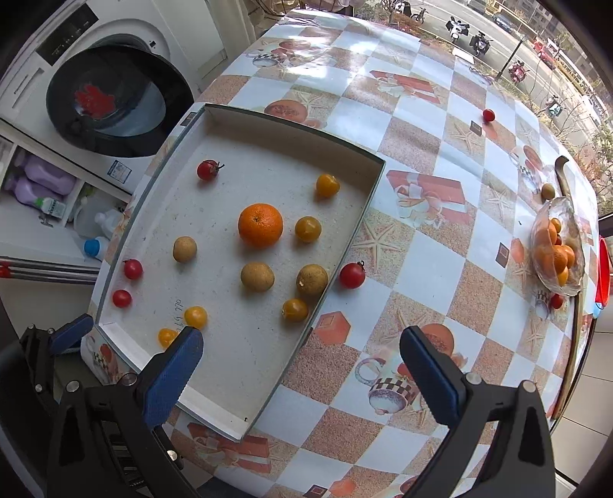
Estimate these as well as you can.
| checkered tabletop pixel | <422, 249> |
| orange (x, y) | <261, 225> |
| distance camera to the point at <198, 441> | 192 mm |
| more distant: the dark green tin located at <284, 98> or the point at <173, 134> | no dark green tin in this image |
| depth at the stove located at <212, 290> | not in frame |
